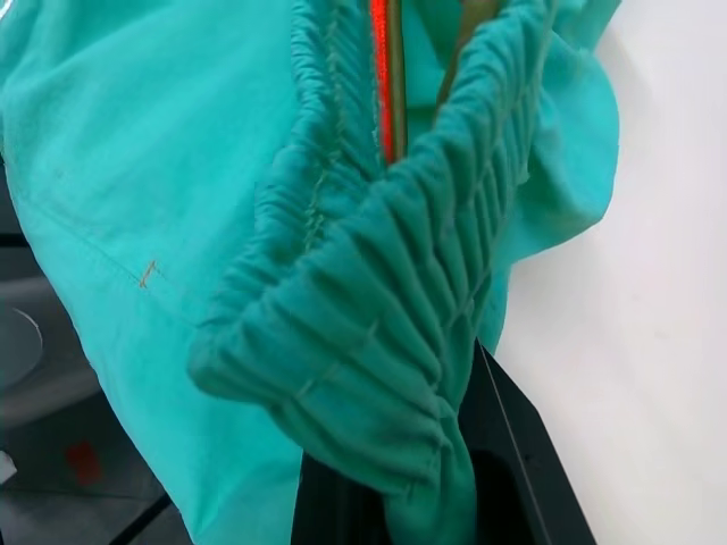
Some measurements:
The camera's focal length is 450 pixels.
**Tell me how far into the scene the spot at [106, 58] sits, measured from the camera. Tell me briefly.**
In camera coordinates, the spot at [106, 58] has a depth of 14.9 cm.

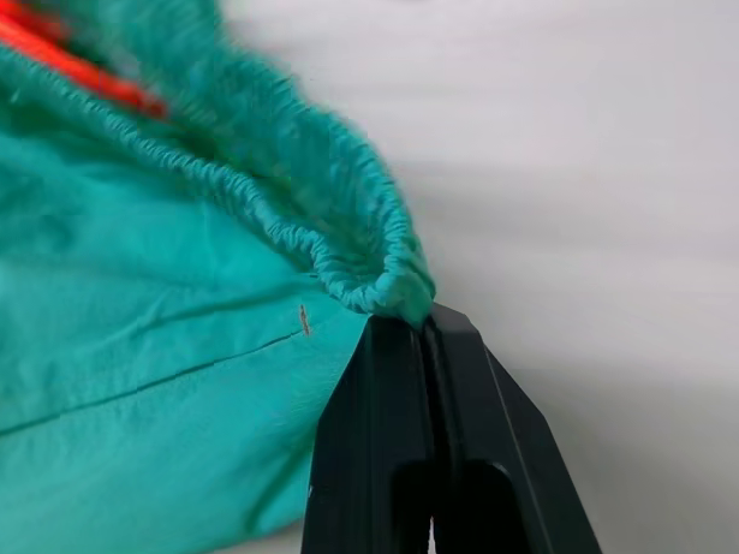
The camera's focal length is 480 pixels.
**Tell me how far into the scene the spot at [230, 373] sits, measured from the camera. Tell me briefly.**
In camera coordinates, the spot at [230, 373] has a depth of 11.5 cm.

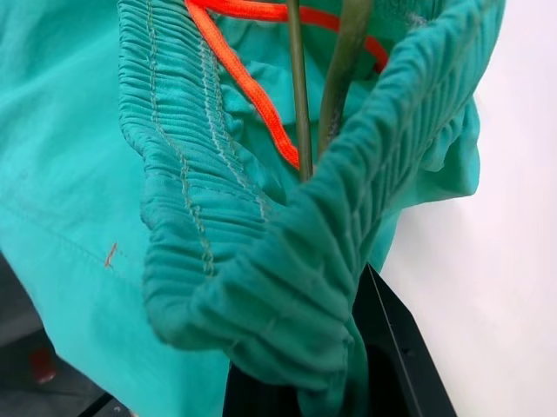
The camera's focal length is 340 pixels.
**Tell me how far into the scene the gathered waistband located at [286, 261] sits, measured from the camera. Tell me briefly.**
In camera coordinates, the gathered waistband located at [286, 261] has a depth of 6.2 cm.

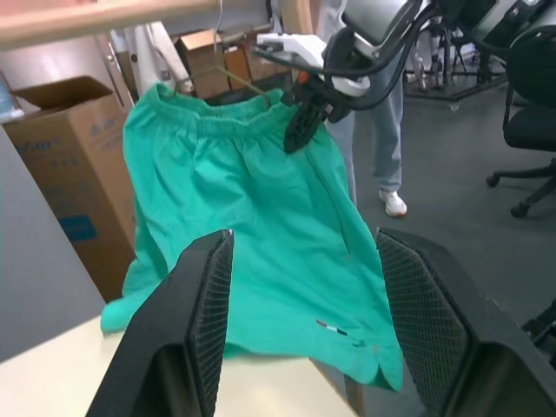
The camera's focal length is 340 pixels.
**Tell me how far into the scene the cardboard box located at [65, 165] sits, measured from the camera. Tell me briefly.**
In camera coordinates, the cardboard box located at [65, 165] has a depth of 87.1 cm.

